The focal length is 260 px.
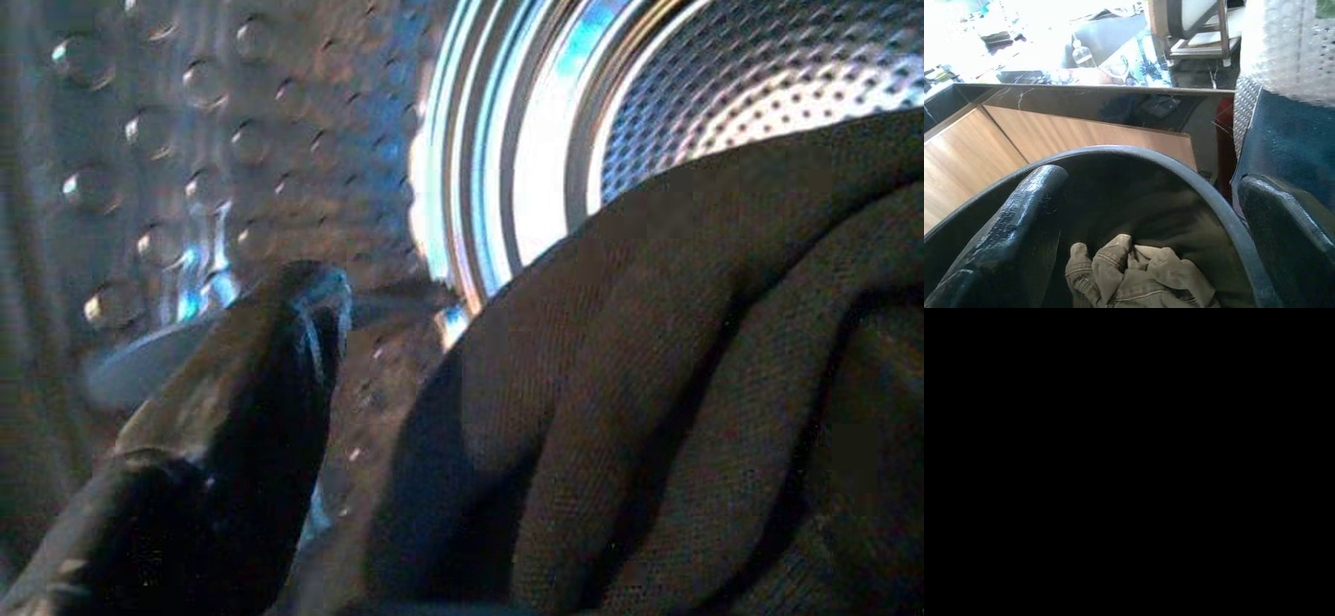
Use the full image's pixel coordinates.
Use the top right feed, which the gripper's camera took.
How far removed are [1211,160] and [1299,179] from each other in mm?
237

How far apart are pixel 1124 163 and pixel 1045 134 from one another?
28.85 inches

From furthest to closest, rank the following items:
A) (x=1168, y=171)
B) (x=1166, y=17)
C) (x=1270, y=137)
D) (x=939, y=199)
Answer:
(x=939, y=199), (x=1166, y=17), (x=1270, y=137), (x=1168, y=171)

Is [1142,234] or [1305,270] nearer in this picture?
[1305,270]

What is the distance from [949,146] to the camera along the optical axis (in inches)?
38.56

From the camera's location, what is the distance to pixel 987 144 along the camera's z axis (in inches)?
41.98

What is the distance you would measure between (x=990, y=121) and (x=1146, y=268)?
100.0 centimetres

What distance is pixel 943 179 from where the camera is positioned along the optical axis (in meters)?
0.979

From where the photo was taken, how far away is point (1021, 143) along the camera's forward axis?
1077mm

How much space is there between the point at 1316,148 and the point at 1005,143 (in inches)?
44.60

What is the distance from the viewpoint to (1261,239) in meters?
0.087

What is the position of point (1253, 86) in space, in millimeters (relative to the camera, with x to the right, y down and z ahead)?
(136, -75, 293)

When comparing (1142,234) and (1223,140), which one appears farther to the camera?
(1223,140)

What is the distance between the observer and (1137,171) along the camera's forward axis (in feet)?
0.771

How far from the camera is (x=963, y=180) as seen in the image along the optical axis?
40.30 inches

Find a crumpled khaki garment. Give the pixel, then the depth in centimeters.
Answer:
[1129,269], 30.0 centimeters

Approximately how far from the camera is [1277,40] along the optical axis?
18.7 cm

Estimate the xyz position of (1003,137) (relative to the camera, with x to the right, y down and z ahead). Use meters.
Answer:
(-0.548, -0.066, 1.109)
